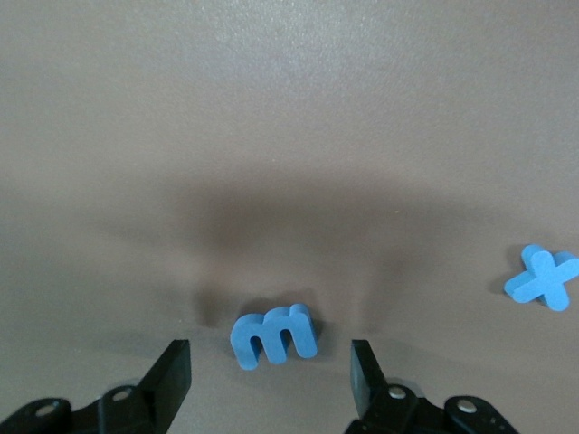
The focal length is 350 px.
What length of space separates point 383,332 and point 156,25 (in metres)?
0.156

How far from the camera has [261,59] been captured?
128 millimetres

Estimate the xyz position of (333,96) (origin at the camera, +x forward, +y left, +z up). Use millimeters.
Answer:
(132, -15, 47)

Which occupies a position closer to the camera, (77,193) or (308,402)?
(77,193)

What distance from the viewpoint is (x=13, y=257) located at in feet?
0.502

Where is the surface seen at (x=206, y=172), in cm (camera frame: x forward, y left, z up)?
(14.1, 3.4, 2.0)

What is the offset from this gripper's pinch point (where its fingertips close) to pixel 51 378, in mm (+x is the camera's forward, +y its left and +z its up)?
(7, 109, -15)

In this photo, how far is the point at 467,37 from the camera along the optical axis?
0.409 feet

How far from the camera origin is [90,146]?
139mm

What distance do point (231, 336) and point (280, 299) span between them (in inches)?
1.09

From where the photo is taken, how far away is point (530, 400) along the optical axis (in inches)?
6.68

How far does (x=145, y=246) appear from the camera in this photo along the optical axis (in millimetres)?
151

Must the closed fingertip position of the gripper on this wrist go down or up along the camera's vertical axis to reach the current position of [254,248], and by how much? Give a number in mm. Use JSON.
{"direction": "up", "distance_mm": 51}

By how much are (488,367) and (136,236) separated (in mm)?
172

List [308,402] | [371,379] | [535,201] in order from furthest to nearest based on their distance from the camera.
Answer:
[308,402] > [535,201] > [371,379]

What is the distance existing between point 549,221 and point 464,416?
9.2 cm

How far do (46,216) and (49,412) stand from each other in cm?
8.2

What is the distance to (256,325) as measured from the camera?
0.506 feet

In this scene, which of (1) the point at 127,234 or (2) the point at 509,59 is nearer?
(2) the point at 509,59

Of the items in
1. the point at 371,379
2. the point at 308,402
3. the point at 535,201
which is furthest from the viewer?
the point at 308,402

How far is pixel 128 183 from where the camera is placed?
0.468 feet

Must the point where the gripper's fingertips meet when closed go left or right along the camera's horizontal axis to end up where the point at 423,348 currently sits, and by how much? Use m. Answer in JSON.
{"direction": "right", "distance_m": 0.072}

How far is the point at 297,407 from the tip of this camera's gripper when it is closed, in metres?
0.035

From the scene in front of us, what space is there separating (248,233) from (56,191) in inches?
3.20

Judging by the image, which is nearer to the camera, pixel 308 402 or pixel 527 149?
pixel 527 149

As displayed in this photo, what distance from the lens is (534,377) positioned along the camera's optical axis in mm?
166

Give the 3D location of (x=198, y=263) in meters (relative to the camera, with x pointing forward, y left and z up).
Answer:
(0.152, 0.041, -0.019)
